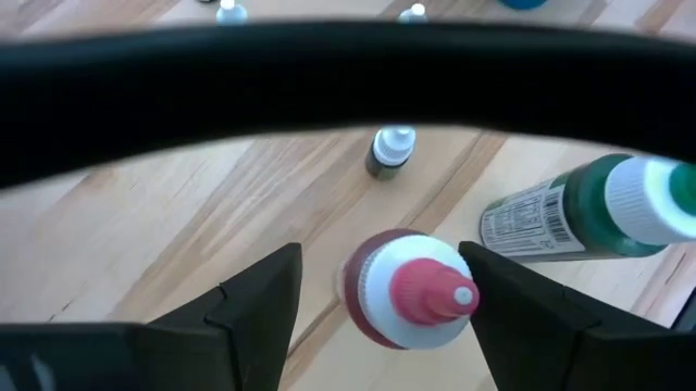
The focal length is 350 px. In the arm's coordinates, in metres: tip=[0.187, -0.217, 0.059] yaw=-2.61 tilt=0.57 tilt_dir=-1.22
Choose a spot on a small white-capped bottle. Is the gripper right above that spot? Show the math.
Small white-capped bottle: at (233, 15)
Going straight down, the gripper lands at: (355, 266)
Error right in the image ≈ -0.069 m
Error up in the image ≈ 0.138 m
Image right, in the arm's axes = (cos(yaw), sin(yaw)) = (cos(-2.61), sin(-2.61)) = (-0.862, -0.507)
Image up, in the arm's axes = (-sin(yaw), cos(yaw)) = (0.507, -0.862)
Move = error right × image right + error up × image up = -0.069 × (-0.862, -0.507) + 0.138 × (0.507, -0.862) = (0.129, -0.084) m
Goal = tip + move = (0.187, -0.217) + (0.129, -0.084) = (0.316, -0.301) m
Distance to move = √(0.129² + (-0.084)²) = 0.154 m
Lined up (within 0.02 m)? 0.154 ≥ 0.02, so no
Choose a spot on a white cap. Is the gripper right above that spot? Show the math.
White cap: at (395, 139)
Going straight down, the gripper lands at: (355, 266)
Error right in the image ≈ 0.014 m
Error up in the image ≈ 0.056 m
Image right, in the arm's axes = (cos(yaw), sin(yaw)) = (cos(-2.61), sin(-2.61)) = (-0.862, -0.507)
Image up, in the arm's axes = (-sin(yaw), cos(yaw)) = (0.507, -0.862)
Move = error right × image right + error up × image up = 0.014 × (-0.862, -0.507) + 0.056 × (0.507, -0.862) = (0.016, -0.055) m
Goal = tip + move = (0.187, -0.217) + (0.016, -0.055) = (0.203, -0.272) m
Distance to move = √(0.016² + (-0.055)²) = 0.057 m
Lined up (within 0.02 m)? 0.057 ≥ 0.02, so no
